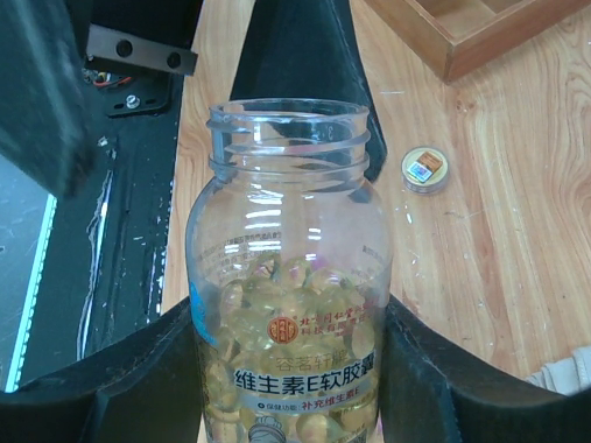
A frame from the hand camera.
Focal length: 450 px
**Depth reading at the point at [260, 358]?**
about 9.4 cm

**From the camera, how far is the uncapped pill bottle at pixel [288, 303]?**
about 9.0 cm

**Is it the case that the point at [547, 213] is closer to the camera than the point at [37, 254]?**
yes

**How far does the camera sit from the point at [494, 81]?**
about 41.3 cm

**How far is the uncapped pill bottle at pixel [288, 303] to the point at [547, 213]?**
about 32.9 cm

**Is the point at [471, 275] nearer than 50 cm to the camera or not?**
yes

**From the camera, how far is the point at [521, 168]?**
about 37.1 cm

